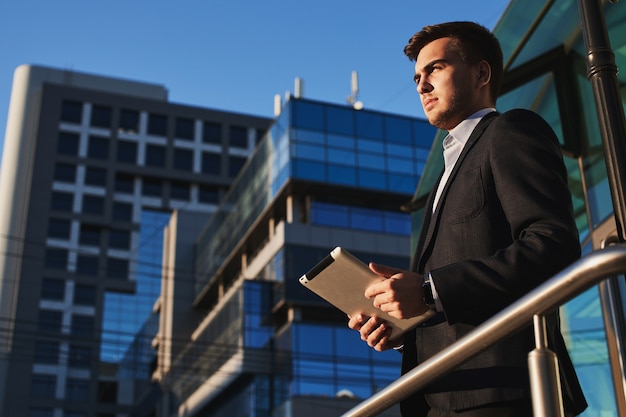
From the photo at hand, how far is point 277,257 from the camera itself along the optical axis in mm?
41875

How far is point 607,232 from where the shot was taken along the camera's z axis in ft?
23.1

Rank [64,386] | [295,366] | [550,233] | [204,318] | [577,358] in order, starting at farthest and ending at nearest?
[64,386]
[204,318]
[295,366]
[577,358]
[550,233]

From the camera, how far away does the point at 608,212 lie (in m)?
7.20

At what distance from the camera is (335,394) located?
3778cm

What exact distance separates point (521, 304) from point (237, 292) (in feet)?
135

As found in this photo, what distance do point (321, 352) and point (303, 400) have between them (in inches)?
86.0

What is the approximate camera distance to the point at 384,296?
2.31 metres

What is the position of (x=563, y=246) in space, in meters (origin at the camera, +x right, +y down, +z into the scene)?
(0.62, 0.09, 2.19)

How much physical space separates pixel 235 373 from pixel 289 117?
1232 centimetres

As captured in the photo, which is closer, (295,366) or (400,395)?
(400,395)

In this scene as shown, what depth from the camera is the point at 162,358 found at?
207 ft

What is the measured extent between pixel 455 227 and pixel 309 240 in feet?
128

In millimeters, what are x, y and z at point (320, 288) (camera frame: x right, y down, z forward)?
(21, 227, 2510)

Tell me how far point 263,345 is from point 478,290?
128ft

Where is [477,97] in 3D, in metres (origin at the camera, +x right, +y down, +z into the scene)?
(0.51, -0.35, 2.75)

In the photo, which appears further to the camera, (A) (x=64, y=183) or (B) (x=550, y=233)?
(A) (x=64, y=183)

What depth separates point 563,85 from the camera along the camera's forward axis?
786cm

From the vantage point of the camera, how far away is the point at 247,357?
134ft

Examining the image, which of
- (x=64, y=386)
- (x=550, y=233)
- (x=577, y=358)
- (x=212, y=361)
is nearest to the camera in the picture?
(x=550, y=233)

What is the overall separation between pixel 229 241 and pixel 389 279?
49144mm

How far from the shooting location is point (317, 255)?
4156cm

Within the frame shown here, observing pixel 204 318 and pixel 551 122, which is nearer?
pixel 551 122
